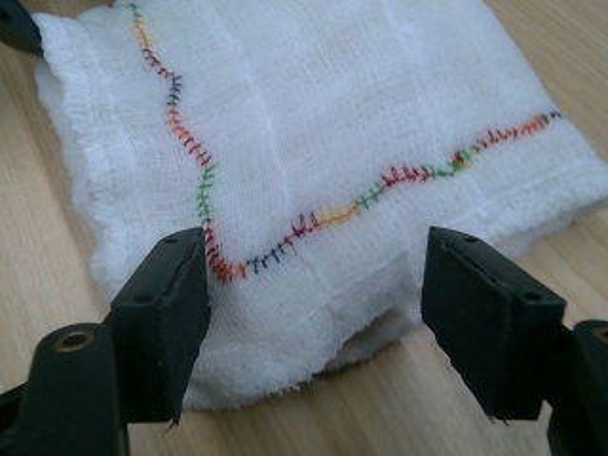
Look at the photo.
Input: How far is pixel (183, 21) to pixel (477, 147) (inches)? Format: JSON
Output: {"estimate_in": 3.9}
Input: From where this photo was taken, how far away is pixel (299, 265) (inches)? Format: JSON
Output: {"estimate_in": 4.2}
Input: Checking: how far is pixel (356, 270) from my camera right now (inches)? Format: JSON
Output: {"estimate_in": 3.7}
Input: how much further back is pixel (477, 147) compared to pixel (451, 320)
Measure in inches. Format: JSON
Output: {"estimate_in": 1.5}
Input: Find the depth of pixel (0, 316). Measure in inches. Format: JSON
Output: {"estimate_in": 4.2}
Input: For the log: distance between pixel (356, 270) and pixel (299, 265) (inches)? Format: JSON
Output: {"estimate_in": 0.7}
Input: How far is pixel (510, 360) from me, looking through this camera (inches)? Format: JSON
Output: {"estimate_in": 2.6}
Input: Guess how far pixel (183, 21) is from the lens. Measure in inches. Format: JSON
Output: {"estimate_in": 5.1}
